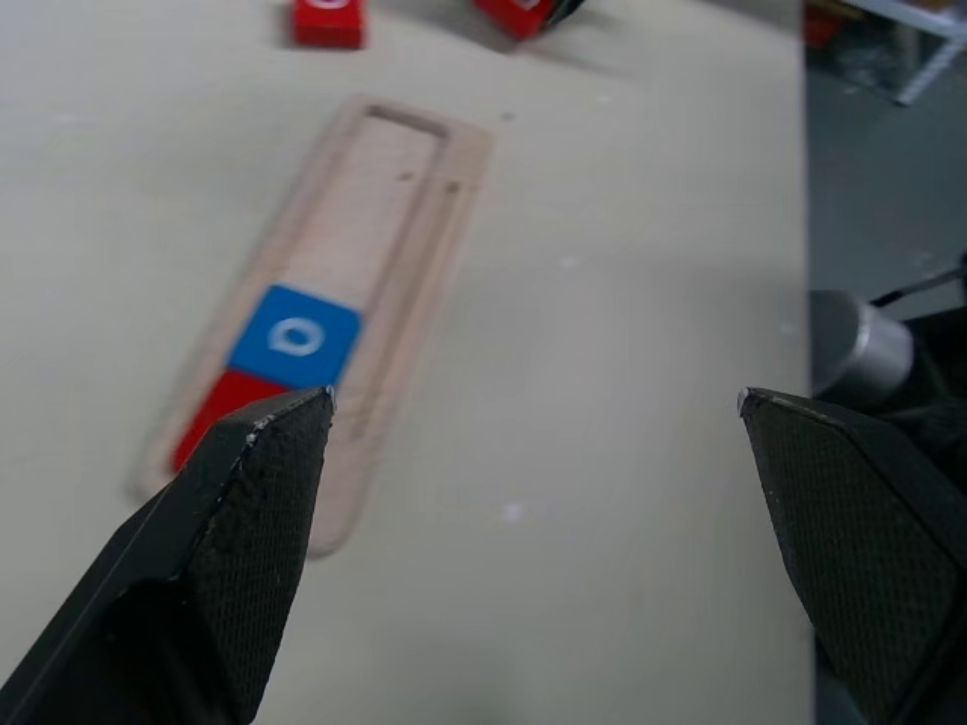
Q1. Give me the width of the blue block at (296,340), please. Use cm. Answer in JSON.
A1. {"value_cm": 3.1}

